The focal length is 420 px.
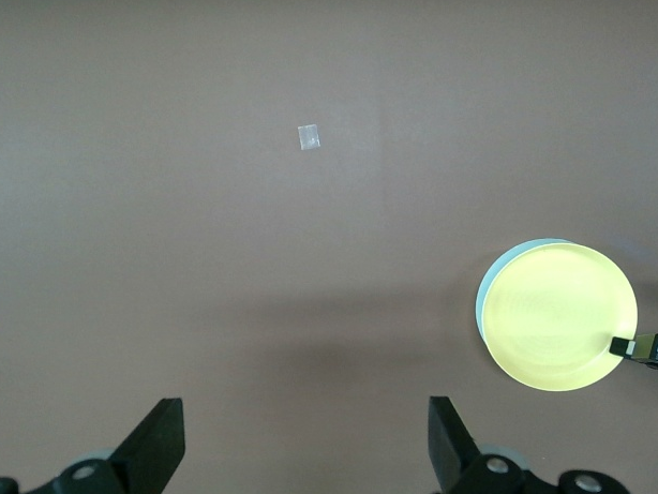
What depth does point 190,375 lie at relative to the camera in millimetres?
572

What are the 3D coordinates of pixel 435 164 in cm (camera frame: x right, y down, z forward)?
(13.5, -10.4, 52.4)

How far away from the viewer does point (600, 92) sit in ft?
1.651

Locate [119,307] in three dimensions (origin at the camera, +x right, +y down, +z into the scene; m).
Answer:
(-0.287, 0.082, 0.567)

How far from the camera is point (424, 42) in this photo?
508 millimetres

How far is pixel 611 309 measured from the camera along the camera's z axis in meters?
0.508

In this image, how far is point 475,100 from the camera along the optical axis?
1.680 feet

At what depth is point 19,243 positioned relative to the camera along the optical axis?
56.4 centimetres

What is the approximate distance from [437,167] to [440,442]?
0.438 metres

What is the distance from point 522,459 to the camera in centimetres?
56.1

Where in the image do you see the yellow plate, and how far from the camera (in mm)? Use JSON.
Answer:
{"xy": [557, 315], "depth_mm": 518}

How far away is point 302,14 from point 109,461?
0.529 meters

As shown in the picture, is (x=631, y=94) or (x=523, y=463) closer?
(x=631, y=94)

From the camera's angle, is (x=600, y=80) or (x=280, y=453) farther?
(x=280, y=453)

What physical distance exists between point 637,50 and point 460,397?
0.484 m

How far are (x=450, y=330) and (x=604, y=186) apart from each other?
10.44 inches

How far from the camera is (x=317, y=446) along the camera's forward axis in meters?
0.574
